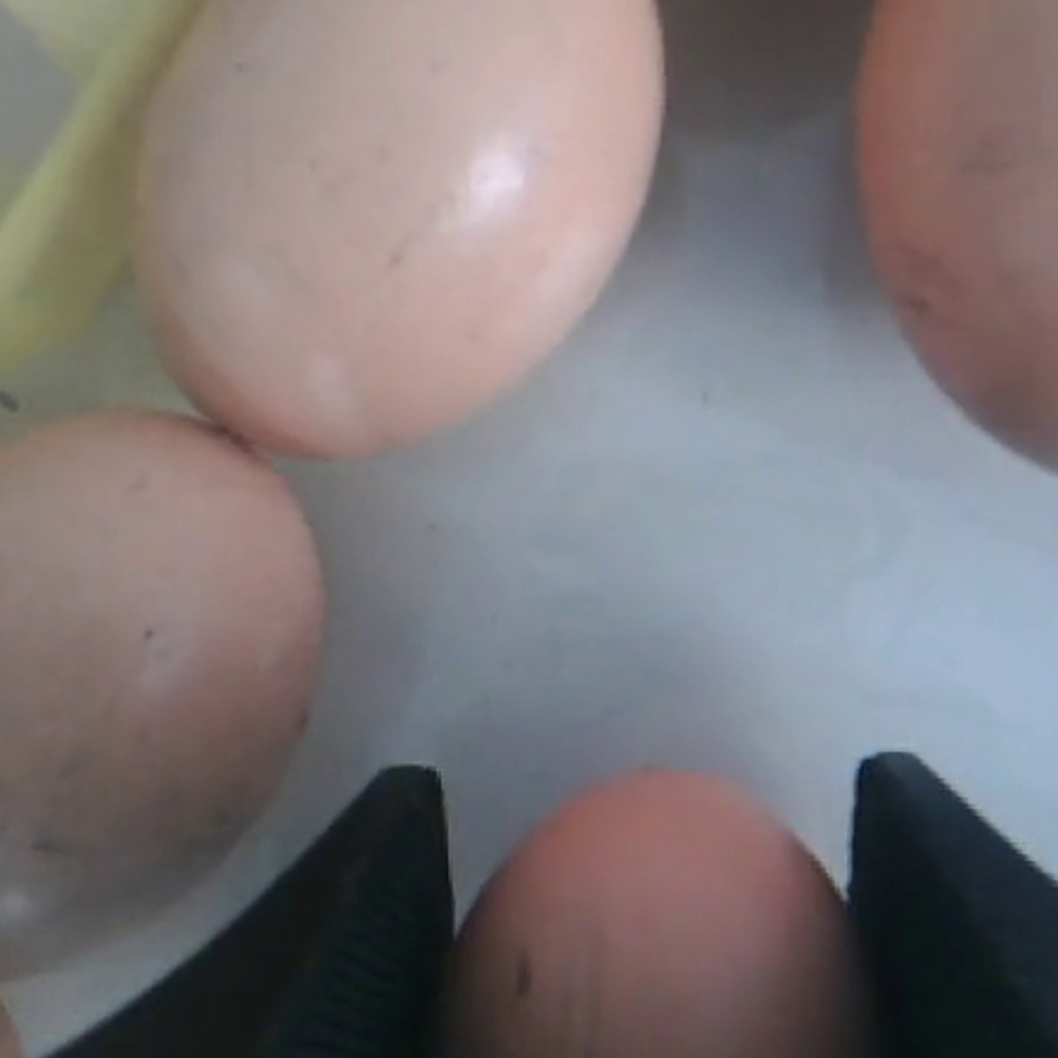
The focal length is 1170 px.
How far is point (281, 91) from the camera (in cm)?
9.5
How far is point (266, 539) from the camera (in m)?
0.109
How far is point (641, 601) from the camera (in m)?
0.136
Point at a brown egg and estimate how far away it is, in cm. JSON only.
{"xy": [660, 983], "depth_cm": 8.9}
